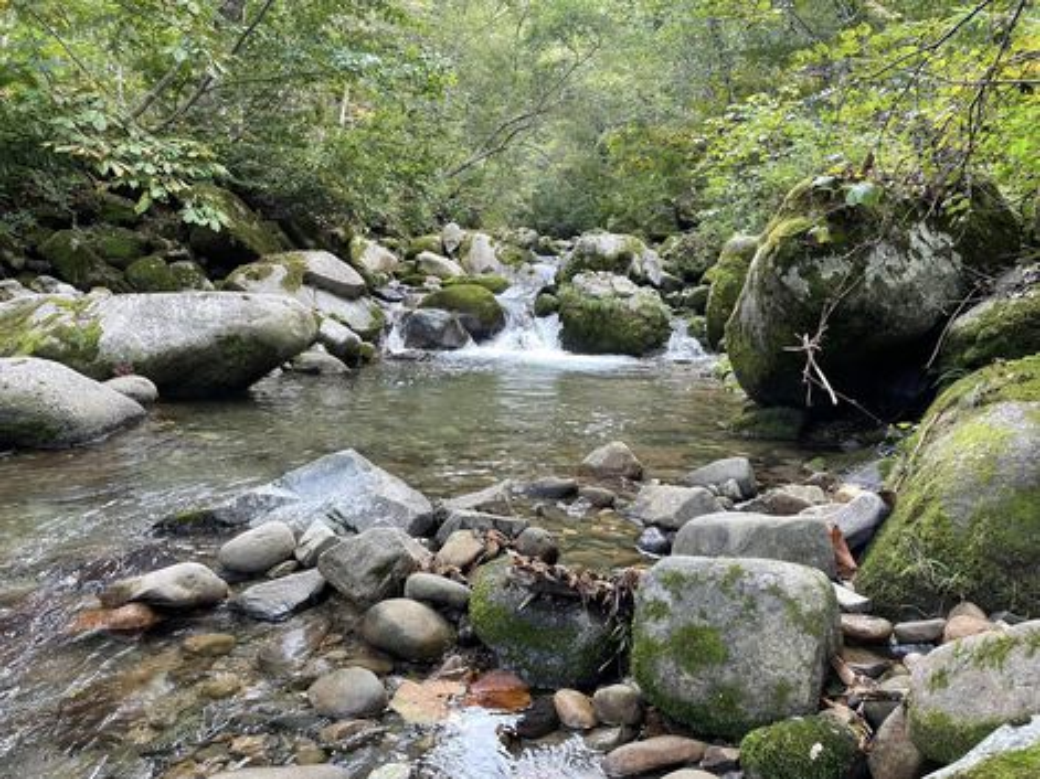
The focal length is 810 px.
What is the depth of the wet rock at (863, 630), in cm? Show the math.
Edges: (840, 625), (892, 631)
Actual span ≈ 21.4 cm
Span in the image = √((892 − 840)² + (631 − 625)²) = 52 px
Distance from the camera = focal length × actual span / span in the image = 810 × 21.4 / 52 = 333.3 cm
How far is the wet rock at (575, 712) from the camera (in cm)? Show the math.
Edges: (554, 709), (595, 710)
Actual span ≈ 15.5 cm
Span in the image = √((595 − 554)² + (710 − 709)²) = 41 px
Distance from the camera = focal length × actual span / span in the image = 810 × 15.5 / 41 = 306.2 cm
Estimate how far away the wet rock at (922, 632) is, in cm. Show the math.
Edges: (893, 634), (944, 629)
Actual span ≈ 20.8 cm
Span in the image = √((944 − 893)² + (634 − 629)²) = 51 px
Distance from the camera = focal length × actual span / span in the image = 810 × 20.8 / 51 = 330.4 cm
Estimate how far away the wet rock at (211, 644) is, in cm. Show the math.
Edges: (181, 644), (235, 644)
Actual span ≈ 24.4 cm
Span in the image = 235 − 181 = 54 px
Distance from the camera = focal length × actual span / span in the image = 810 × 24.4 / 54 = 366.0 cm
